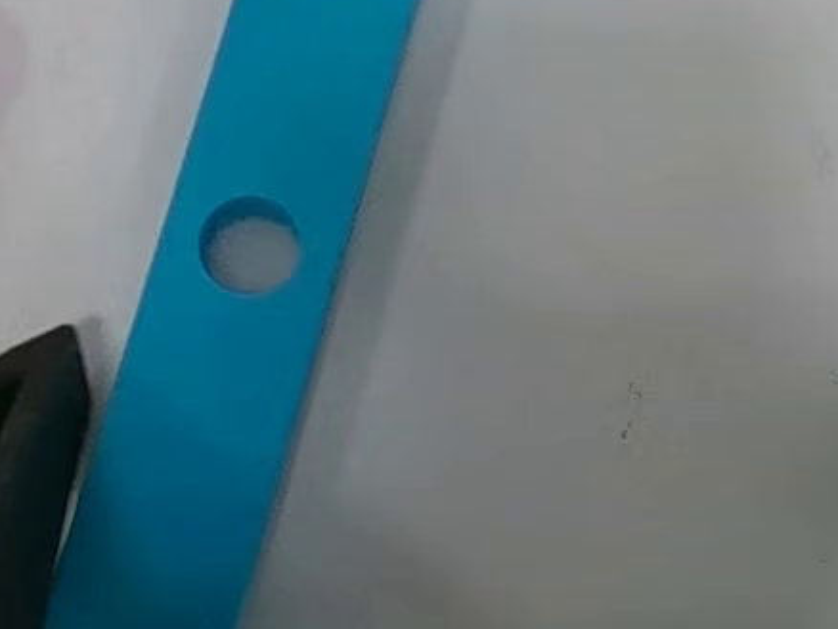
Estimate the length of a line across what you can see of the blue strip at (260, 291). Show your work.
Physical span ≈ 1.8 cm
Opposite edges: (154, 261), (327, 311)
Span in pixels = √((327 − 154)² + (311 − 261)²) = 180 px
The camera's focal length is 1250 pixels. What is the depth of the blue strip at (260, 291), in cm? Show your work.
Depth = focal length × physical span / span in pixels = 1250 × 1.8 / 180 = 12.5 cm
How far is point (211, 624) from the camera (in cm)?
11.8
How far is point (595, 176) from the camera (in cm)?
13.4
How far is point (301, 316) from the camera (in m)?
0.123
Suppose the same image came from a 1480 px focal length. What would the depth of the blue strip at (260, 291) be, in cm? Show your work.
Depth = focal length × physical span / span in pixels = 1480 × 1.8 / 180 = 14.8 cm
